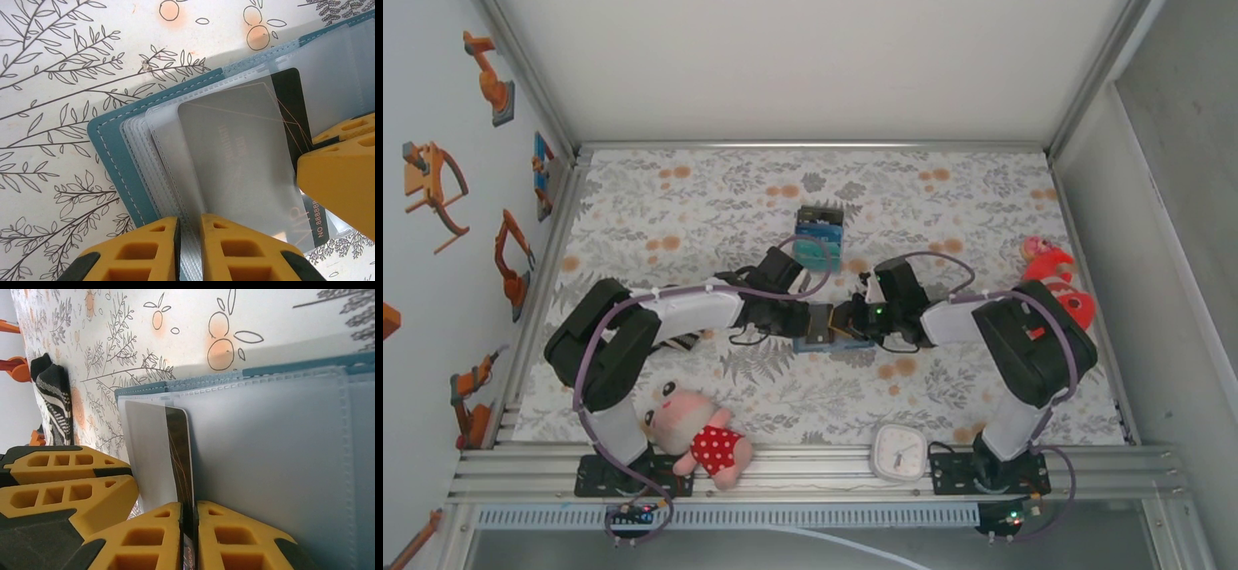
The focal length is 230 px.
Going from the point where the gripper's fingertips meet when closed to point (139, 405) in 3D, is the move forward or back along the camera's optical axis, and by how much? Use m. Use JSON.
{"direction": "forward", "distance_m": 0.028}

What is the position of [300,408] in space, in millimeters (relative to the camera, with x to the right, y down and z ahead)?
(30, -6, 62)

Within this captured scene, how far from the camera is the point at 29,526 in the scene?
92 millimetres

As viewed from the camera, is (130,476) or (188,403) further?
(130,476)

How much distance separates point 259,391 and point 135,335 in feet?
0.278

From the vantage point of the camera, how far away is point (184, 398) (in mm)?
96

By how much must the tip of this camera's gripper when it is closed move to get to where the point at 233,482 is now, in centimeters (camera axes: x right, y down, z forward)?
(1.6, -1.5, -0.9)

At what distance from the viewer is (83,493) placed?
11.9 cm

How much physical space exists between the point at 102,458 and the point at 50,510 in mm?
47

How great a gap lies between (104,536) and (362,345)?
81 mm

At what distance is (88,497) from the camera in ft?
0.396

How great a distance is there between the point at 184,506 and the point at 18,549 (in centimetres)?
7.0

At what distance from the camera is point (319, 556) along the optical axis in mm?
67

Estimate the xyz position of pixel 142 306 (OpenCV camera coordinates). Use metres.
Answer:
(-0.023, -0.061, 0.115)

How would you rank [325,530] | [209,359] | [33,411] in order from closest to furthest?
1. [325,530]
2. [209,359]
3. [33,411]

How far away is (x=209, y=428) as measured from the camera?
8.7cm

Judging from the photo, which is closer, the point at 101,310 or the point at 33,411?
the point at 101,310

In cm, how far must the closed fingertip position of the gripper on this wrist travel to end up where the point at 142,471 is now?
5.1

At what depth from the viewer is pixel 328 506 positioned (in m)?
0.062

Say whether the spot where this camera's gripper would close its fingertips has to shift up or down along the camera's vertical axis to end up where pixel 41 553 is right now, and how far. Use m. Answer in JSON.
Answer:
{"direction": "down", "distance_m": 0.020}

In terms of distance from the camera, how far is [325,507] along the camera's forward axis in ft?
0.203

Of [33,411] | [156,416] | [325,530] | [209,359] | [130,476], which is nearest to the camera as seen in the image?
[325,530]

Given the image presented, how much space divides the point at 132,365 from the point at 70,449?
0.066m

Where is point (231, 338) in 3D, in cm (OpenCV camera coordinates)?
(1.4, -3.1, 7.8)

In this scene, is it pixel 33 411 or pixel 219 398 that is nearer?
pixel 219 398

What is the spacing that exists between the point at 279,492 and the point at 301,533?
0.014m

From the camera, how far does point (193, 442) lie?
0.096 meters
